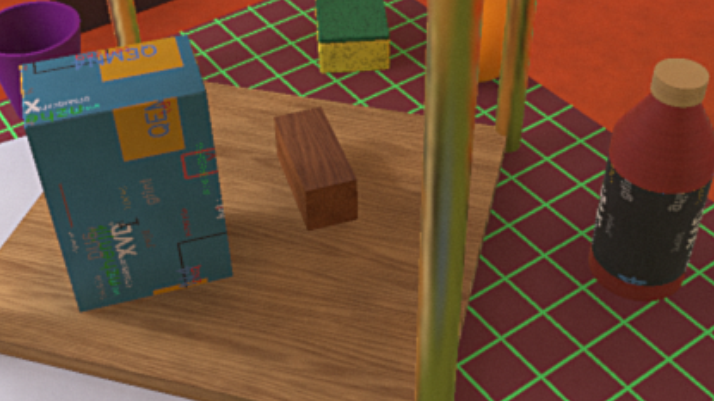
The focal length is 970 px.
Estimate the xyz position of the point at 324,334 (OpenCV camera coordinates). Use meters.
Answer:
(-0.020, 0.082, 0.610)

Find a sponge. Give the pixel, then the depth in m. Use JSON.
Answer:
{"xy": [351, 26], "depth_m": 0.823}

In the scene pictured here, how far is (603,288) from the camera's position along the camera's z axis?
65.7 cm

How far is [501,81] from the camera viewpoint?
716 millimetres

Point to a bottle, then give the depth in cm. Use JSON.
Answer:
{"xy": [656, 186], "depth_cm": 58.1}

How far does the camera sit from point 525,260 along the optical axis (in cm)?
67.6

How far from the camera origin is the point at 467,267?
2.127 feet

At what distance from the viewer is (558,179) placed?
0.73m

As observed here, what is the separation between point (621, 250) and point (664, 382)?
8.3 cm

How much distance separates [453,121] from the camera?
384mm

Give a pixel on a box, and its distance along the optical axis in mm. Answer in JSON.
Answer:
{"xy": [128, 169], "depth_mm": 559}

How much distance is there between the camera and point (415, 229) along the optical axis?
67.4 centimetres

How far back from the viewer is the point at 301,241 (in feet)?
2.19

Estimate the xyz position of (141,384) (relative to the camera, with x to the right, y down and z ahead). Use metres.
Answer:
(-0.131, 0.111, 0.599)
